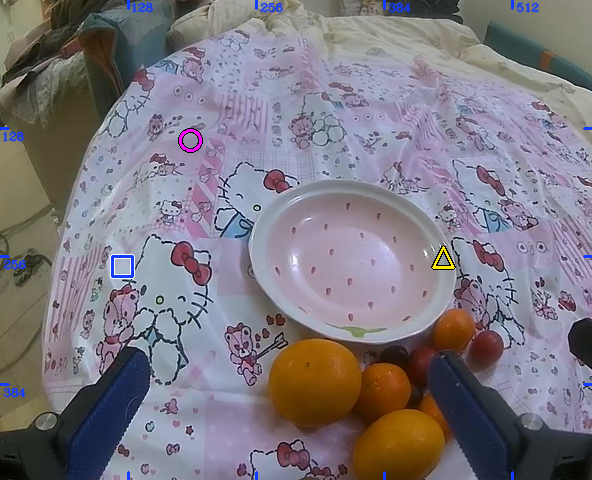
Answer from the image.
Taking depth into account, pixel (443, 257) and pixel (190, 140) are 33.9 centimeters apart.
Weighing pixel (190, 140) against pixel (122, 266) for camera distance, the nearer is pixel (122, 266).
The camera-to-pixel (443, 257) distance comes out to 30.6 centimeters.
